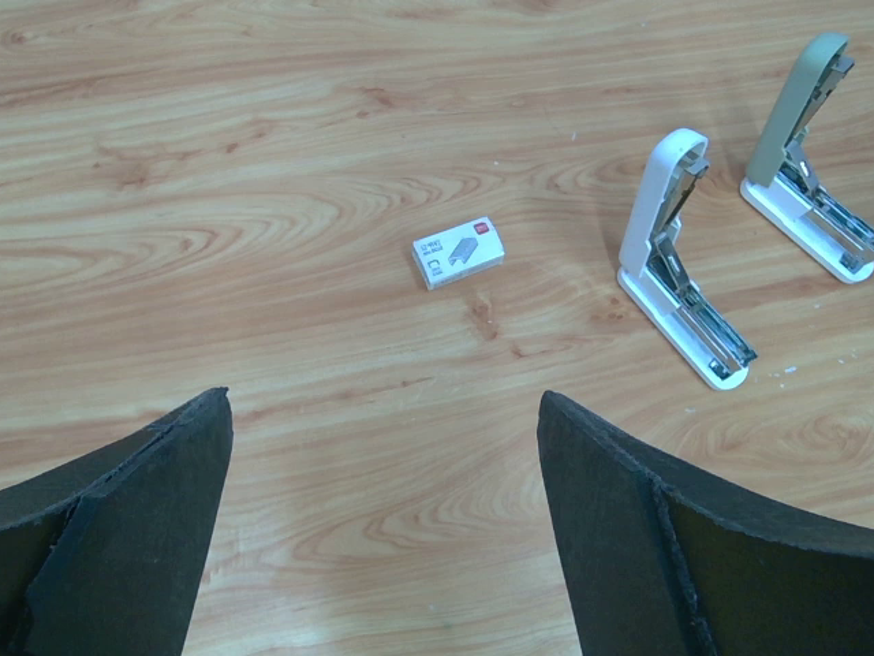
Q: How far is the white stapler located at (657, 283) displaced sideways from the gripper fingers?
A: To line the gripper up with the white stapler located at (657, 283), it needs to move 17.1 centimeters to the right.
Q: What is the forward (approach-axis) distance from the jaw tips to the white stapler located at (657, 283)?
A: Only counting the approach direction, the white stapler located at (657, 283) is forward of the fingertip plane by 18.0 centimeters.
